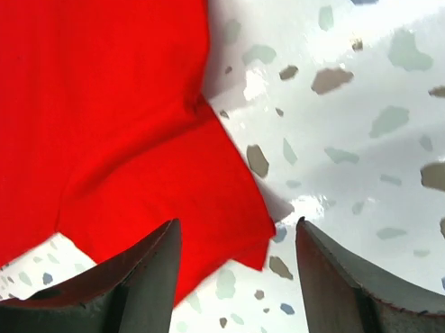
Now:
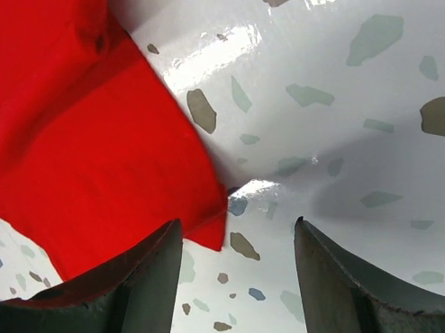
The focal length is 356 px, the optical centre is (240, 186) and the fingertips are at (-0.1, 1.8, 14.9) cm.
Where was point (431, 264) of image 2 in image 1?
[428, 283]
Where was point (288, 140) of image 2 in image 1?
[323, 187]
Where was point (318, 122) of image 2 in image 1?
[346, 175]
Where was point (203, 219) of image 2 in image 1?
[248, 243]
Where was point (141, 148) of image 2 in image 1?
[205, 185]
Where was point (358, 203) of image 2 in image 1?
[374, 236]
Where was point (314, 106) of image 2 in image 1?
[344, 163]
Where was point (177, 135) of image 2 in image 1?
[236, 176]
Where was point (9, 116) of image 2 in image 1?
[97, 155]
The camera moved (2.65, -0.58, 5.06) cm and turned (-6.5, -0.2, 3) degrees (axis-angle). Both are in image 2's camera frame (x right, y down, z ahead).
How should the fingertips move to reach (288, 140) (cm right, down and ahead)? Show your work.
Same point in image 1: (323, 187)
Lens distortion: small
Without the rotation = (323, 187) rotated by (6.5, 0.2, -3) degrees = (324, 142)
Disparity in x = 324 - 288 = 36 px
Pixels from centre = 324 - 240 = 84 px
Depth = (focal length × move right - pixels from centre × move ahead) / disparity = (356 × 2.65 - 84 × 5.06) / 36 = (943.4 - 425.04) / 36 = 518.36 / 36 = 14.4 cm
Right of the camera = (x - centre x) × depth / focal length = (288 - 240) × 14.4 / 356 = 1.9 cm
Down from the camera = (y - centre y) × depth / focal length = (140 - 186) × 14.4 / 356 = -1.9 cm
Offset = (right, down, depth) - fingertips = (1.9, -1.9, 14.4) - (-0.1, 1.8, 14.9) = (2.0, -3.7, -0.5) cm
Between the fingers? no
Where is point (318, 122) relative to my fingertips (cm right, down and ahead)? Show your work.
Same point in image 1: (346, 175)
Lens distortion: small
Without the rotation = (346, 175) rotated by (6.5, 0.2, -3) degrees = (347, 129)
Disparity in x = 347 - 318 = 29 px
Pixels from centre = 347 - 240 = 107 px
Depth = (focal length × move right - pixels from centre × move ahead) / disparity = (356 × 2.65 - 107 × 5.06) / 29 = (943.4 - 541.42) / 29 = 401.98 / 29 = 13.9 cm
Right of the camera = (x - centre x) × depth / focal length = (318 - 240) × 13.9 / 356 = 3.0 cm
Down from the camera = (y - centre y) × depth / focal length = (122 - 186) × 13.9 / 356 = -2.5 cm
Offset = (right, down, depth) - fingertips = (3.0, -2.5, 13.9) - (-0.1, 1.8, 14.9) = (3.1, -4.3, -1.0) cm
Between the fingers? no
